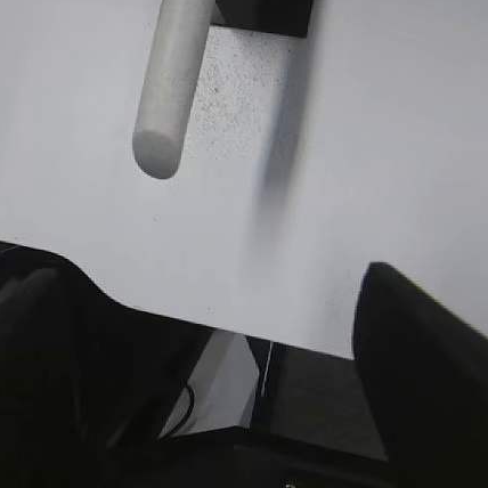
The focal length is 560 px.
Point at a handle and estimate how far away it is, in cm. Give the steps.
Position in the image: (184, 25)
Edge pixels: (152, 51), (201, 61)
Size in the image = sqrt((201 - 152)^2 + (61 - 51)^2) = 50 px
Real size ≈ 1.8 cm
Depth = focal length * real size / size in the image = 560 * 1.8 / 50 = 20.2 cm
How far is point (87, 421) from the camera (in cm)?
51.9
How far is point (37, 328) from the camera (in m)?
0.102
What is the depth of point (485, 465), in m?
0.070
